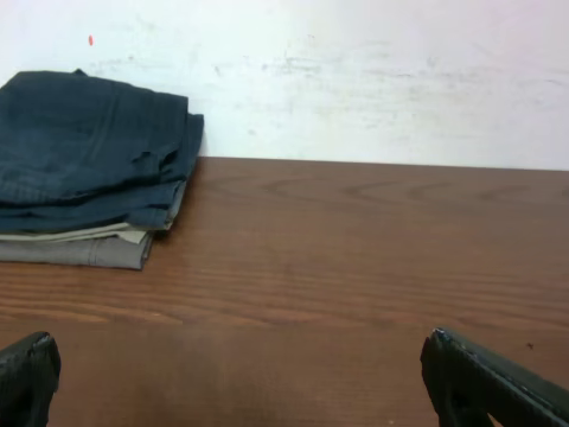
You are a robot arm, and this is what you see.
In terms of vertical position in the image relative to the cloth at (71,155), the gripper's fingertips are further down.
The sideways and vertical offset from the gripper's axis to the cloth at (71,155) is 20 centimeters left and 6 centimeters down.
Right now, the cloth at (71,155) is 41 centimeters from the gripper tips.
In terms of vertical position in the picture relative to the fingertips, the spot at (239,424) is further down.
